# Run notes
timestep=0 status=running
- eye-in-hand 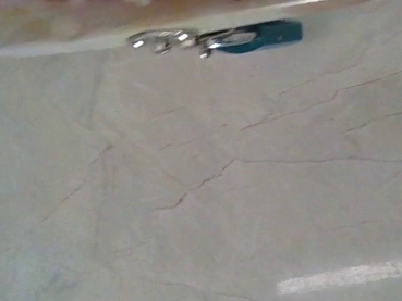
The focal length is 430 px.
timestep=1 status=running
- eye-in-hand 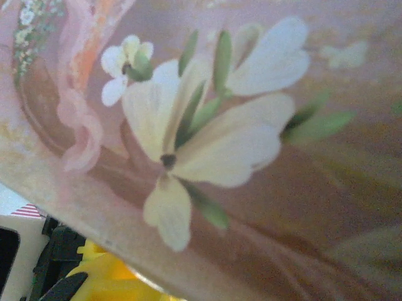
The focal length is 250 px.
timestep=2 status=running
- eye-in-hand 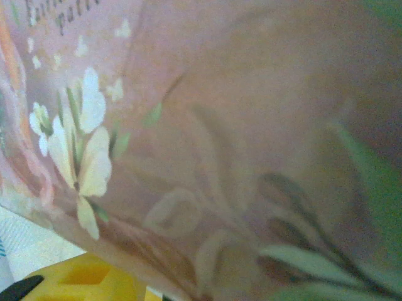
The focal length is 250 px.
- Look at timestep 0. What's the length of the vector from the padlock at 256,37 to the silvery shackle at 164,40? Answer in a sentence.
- I get 40mm.
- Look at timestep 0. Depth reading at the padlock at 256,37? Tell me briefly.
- About 148mm from the camera.
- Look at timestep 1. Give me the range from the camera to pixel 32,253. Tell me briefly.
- 139mm, roughly.
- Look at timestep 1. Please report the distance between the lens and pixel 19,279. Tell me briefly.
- 140mm from the camera.
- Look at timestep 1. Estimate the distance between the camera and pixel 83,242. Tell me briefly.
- Roughly 131mm from the viewpoint.
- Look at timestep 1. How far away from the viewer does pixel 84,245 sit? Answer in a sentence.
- Its depth is about 130mm.
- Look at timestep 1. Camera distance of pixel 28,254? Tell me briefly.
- Looks like 137mm.
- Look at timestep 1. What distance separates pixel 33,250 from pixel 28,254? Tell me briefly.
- Estimated: 3mm.
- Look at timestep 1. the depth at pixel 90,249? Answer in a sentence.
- Its depth is about 127mm.
